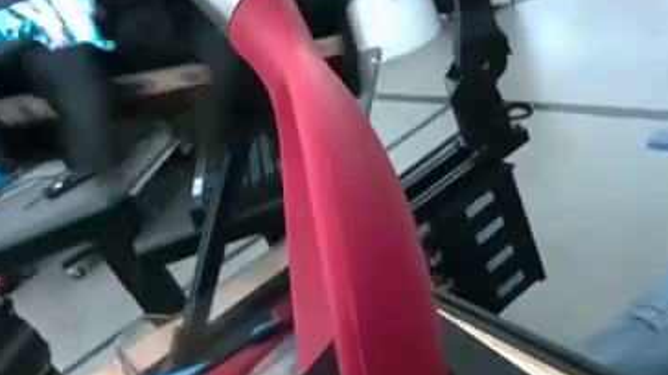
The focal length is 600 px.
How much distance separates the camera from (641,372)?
0.57m

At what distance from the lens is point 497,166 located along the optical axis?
726 mm

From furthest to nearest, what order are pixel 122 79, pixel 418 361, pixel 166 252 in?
pixel 166 252, pixel 122 79, pixel 418 361

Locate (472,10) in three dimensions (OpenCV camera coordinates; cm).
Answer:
(15.2, -19.4, 66.5)

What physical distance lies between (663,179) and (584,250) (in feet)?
1.34

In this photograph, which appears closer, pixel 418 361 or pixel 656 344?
pixel 418 361

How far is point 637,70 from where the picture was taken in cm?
270.7

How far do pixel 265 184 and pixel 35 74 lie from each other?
1.667ft

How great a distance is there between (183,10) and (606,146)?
7.478ft

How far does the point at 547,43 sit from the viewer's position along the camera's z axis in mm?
3487

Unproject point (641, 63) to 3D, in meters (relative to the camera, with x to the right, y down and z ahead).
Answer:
(1.417, -0.570, 2.744)

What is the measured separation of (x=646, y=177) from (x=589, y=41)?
4.895ft

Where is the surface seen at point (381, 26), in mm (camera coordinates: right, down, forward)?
(319, -1054, 4004)

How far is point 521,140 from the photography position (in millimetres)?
747

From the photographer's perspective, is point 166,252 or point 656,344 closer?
point 656,344

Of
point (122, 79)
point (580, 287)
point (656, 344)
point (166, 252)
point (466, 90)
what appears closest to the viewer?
point (122, 79)

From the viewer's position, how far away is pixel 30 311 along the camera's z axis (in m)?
3.23

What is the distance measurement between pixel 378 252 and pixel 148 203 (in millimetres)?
894

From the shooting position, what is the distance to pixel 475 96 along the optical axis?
2.319 feet

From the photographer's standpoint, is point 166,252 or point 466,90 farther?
point 166,252

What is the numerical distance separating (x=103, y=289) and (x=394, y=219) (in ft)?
10.72

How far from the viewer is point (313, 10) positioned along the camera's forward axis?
27.9 centimetres

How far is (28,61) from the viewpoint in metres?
0.28
